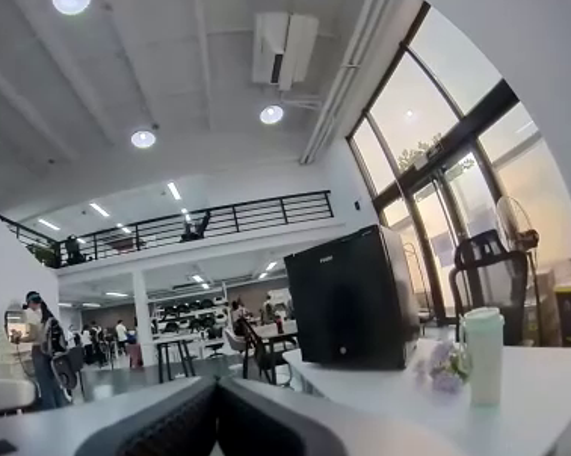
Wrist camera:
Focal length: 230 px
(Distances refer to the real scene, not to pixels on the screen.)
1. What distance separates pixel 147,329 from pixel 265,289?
16.4 ft
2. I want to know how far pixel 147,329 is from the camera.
13.3 ft
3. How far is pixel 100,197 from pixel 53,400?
18.0 ft
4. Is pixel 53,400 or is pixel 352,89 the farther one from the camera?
pixel 352,89
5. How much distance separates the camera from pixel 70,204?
15.5 ft
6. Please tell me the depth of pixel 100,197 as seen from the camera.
16.5 ft
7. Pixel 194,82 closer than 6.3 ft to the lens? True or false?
false
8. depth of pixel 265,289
27.9 ft
